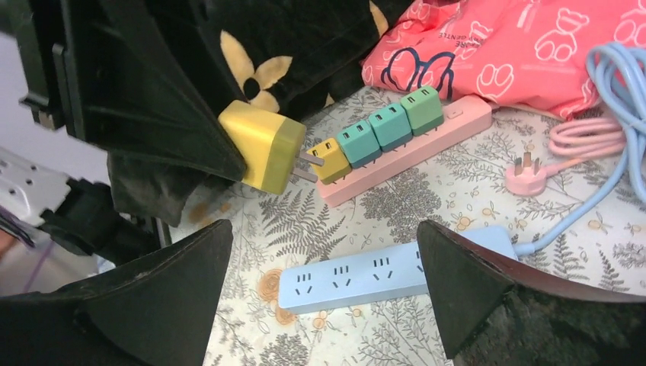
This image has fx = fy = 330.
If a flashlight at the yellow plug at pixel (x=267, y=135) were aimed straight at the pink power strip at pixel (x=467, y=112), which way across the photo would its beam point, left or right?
right
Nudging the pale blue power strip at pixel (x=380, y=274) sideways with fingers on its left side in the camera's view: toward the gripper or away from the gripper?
away from the gripper
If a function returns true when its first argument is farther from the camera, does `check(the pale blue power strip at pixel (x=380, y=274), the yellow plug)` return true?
yes
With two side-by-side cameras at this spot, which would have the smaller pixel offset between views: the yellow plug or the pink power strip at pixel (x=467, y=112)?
the pink power strip
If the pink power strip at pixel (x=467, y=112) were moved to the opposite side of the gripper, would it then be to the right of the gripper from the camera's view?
no
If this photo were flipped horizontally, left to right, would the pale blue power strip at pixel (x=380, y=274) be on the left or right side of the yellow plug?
left
